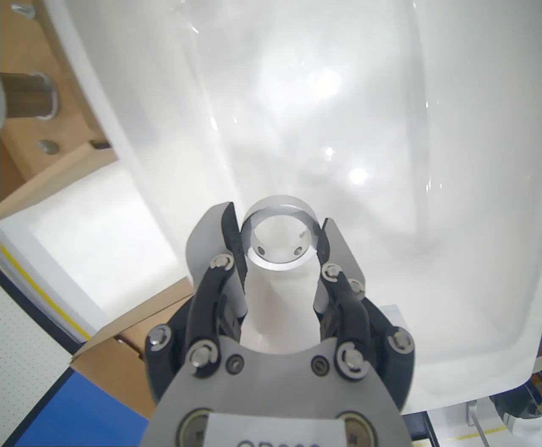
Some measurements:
Question: Find the depth of the spot at pixel [157, 318]. A rough figure will do.
Answer: About 28 centimeters.

Question: What is the distance between the camera and the spot at pixel [328, 216]? A rough figure will do.
Answer: About 20 centimeters.

Question: What's nearer the camera in this picture, the spot at pixel [200, 75] or the spot at pixel [241, 233]?
Answer: The spot at pixel [241, 233].

Question: What margin of depth does the spot at pixel [57, 246] have over the spot at pixel [370, 311]? A rough figure will do.
Answer: About 17 centimeters.

